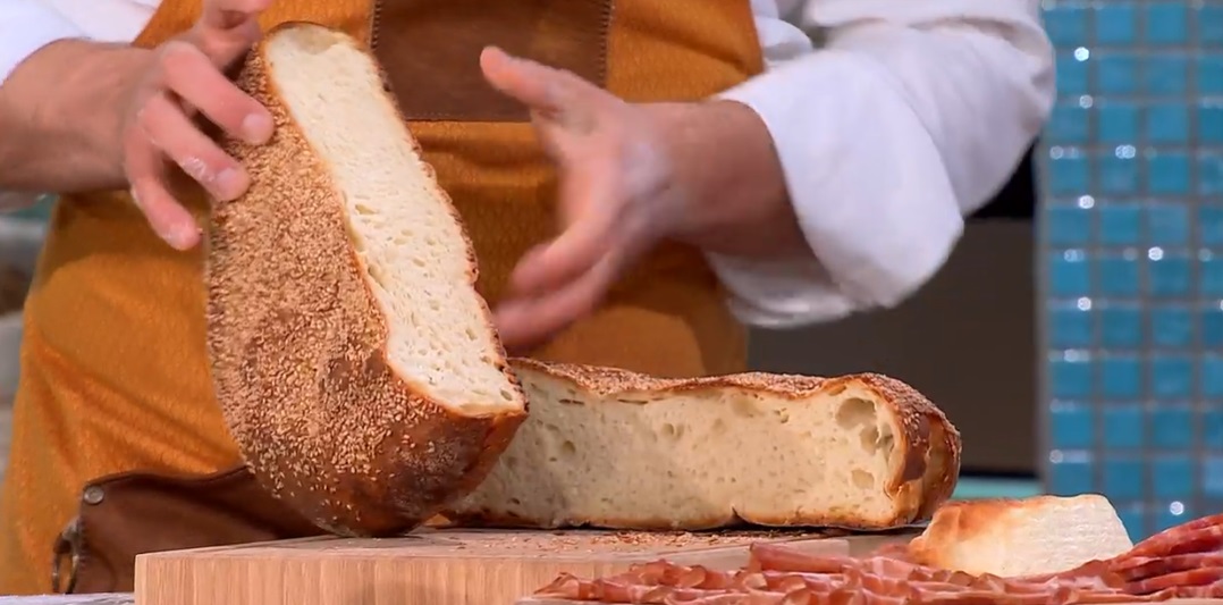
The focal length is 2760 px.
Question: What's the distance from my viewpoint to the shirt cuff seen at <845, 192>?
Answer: About 181.1 cm from the camera.

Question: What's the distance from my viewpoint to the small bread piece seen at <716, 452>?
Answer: About 168.9 cm from the camera.

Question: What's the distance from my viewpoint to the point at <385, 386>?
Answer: About 150.1 cm from the camera.

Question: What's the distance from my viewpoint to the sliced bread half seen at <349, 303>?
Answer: About 152.9 cm from the camera.

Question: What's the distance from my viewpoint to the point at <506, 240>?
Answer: About 176.8 cm from the camera.

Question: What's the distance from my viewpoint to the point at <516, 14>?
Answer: About 176.6 cm from the camera.

